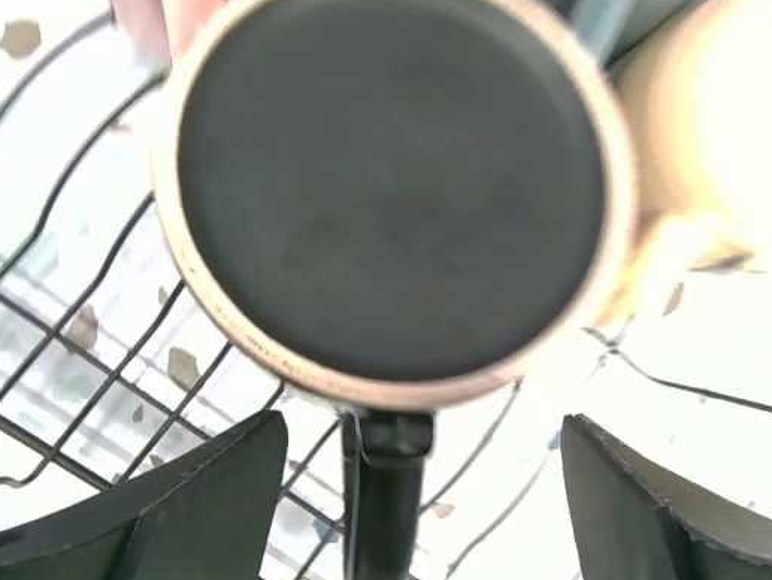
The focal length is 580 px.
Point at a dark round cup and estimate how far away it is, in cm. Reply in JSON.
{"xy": [393, 171], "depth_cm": 12.5}
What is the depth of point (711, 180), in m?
0.176
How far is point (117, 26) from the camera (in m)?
0.235
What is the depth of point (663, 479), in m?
0.102
